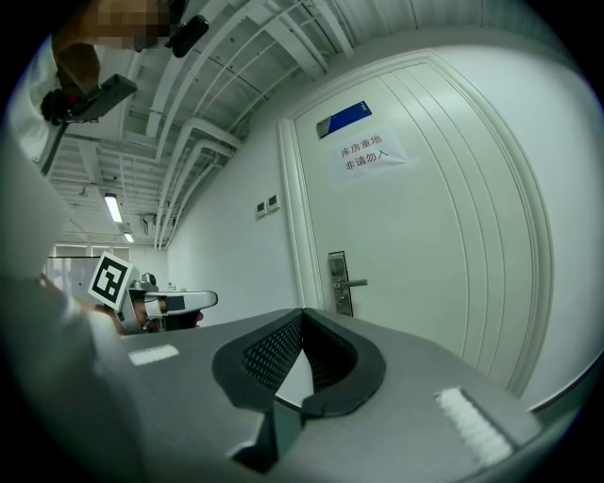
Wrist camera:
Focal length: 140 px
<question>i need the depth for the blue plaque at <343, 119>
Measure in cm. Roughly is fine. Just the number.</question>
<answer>55</answer>
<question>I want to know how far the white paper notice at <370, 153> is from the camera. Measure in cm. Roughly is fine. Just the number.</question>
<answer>49</answer>
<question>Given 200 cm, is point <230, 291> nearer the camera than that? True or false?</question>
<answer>true</answer>
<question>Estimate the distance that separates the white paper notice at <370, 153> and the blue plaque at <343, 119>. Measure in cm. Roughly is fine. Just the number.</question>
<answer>25</answer>
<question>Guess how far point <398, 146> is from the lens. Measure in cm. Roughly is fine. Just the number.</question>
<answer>42</answer>
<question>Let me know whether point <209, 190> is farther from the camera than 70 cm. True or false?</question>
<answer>true</answer>
